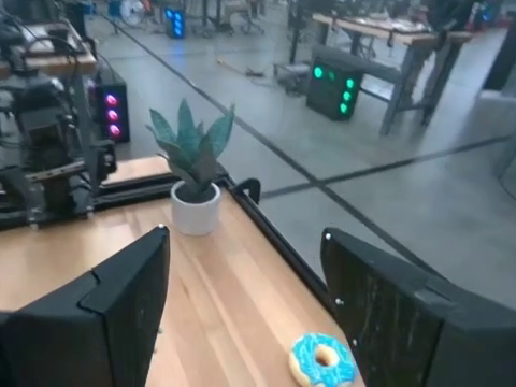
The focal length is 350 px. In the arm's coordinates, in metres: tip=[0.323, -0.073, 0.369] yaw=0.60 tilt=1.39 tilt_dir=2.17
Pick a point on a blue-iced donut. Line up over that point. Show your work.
Blue-iced donut: at (323, 360)
Going straight down, the gripper lands: below the image
Gap right in the image: about 0.154 m
Gap up in the image: about 0.196 m
Image right, in the arm's axes = (cos(yaw), sin(yaw)) = (cos(0.60), sin(0.60)) = (0.825, 0.565)
Image up, in the arm's axes = (-sin(yaw), cos(yaw)) = (-0.565, 0.825)
Move = gap right * image right + gap up * image up = 0.154 * (0.825, 0.565) + 0.196 * (-0.565, 0.825) = (0.016, 0.249) m
New position = tip + move = (0.323, -0.073) + (0.016, 0.249) = (0.339, 0.176) m
Length of the move = sqrt(0.016^2 + 0.249^2) = 0.250 m
Lined up already (within 0.02 m)? 0.250 >= 0.02, so no
